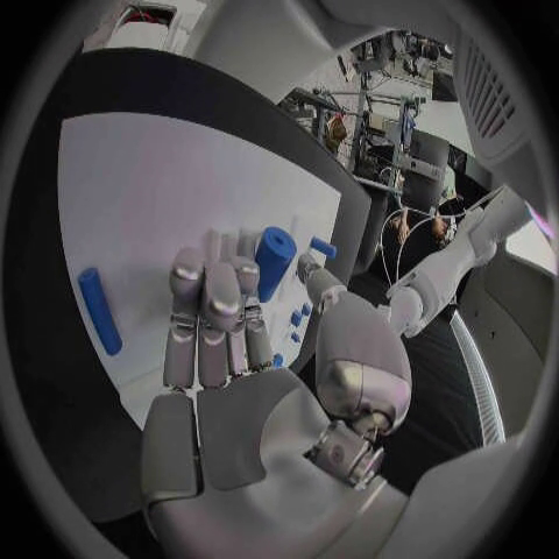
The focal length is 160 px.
closer to viewer point 309,157 vs point 288,302 = point 309,157
closer to viewer point 292,160 vs point 359,175 = point 292,160
closer to viewer point 184,163 vs point 256,125 = point 184,163
point 163,306 depth value (millimeters) = 111
distance between point 256,125 and point 292,160 (millimeters) = 62
point 309,157–point 288,302 distance (millimeters) = 185
